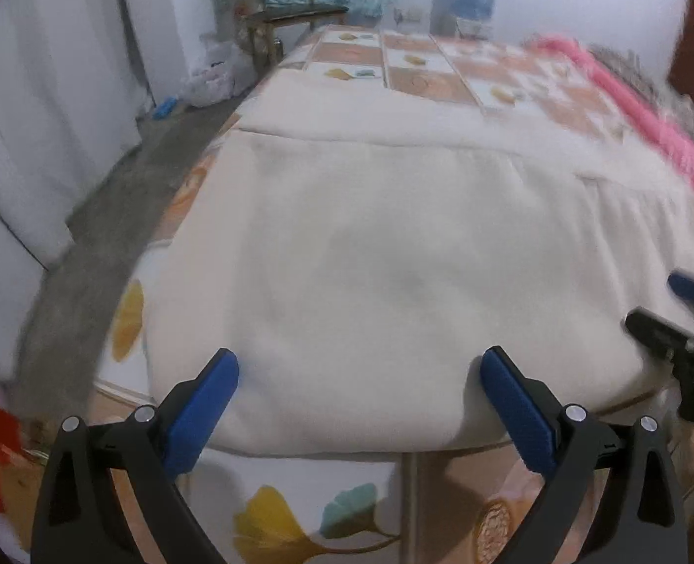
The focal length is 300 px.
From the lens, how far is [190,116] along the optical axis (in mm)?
1161

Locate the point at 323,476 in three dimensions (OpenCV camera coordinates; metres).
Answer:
(-0.010, 0.079, 0.105)

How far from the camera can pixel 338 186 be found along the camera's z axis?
143 millimetres

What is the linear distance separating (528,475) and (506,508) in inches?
0.72

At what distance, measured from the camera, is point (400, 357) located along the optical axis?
0.107 m

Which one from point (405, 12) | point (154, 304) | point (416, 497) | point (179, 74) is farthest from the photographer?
point (405, 12)

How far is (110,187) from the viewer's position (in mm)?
925

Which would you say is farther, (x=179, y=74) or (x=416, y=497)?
(x=179, y=74)

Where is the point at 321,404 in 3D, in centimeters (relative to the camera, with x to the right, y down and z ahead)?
(-0.9, 4.3, 10.0)

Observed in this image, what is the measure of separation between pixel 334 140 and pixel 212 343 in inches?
4.87

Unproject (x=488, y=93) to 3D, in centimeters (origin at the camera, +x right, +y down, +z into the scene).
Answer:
(16.7, -22.4, 28.3)

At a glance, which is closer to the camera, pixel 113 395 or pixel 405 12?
pixel 113 395

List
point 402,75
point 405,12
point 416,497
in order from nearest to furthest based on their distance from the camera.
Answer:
point 416,497, point 402,75, point 405,12

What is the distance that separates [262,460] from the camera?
10.7cm

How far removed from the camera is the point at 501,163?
0.483 feet

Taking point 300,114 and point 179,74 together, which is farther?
point 179,74

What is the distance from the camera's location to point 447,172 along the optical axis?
14.6 centimetres

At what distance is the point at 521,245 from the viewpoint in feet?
0.417

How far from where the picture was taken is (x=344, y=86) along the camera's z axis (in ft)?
0.641

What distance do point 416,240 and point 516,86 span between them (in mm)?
369

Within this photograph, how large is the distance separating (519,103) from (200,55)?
1726mm

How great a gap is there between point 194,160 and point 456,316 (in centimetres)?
116.1

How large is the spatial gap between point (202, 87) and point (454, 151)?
1483 mm
